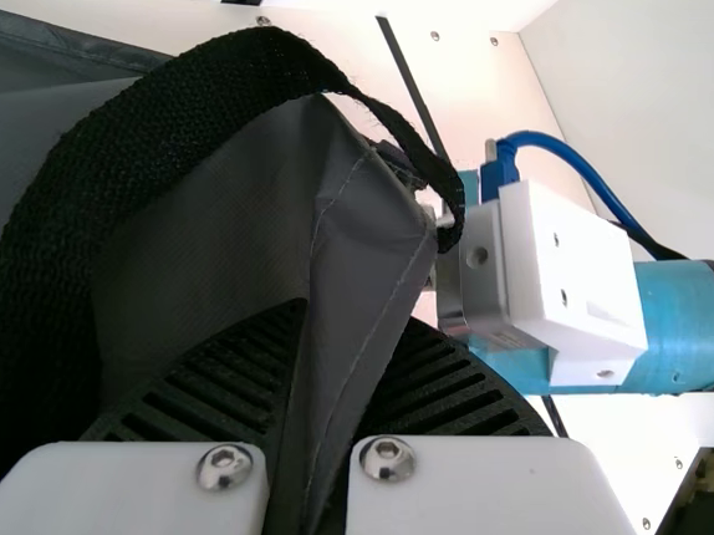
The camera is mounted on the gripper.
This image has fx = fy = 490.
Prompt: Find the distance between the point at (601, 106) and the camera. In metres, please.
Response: about 0.683 metres

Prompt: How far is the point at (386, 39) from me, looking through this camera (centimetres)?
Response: about 54.6 centimetres

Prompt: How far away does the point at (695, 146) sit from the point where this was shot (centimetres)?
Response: about 61.0 centimetres

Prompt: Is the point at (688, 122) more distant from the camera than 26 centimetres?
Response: yes

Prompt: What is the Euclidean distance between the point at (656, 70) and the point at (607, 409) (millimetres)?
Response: about 446 millimetres

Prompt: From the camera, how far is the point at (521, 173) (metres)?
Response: about 0.634 metres

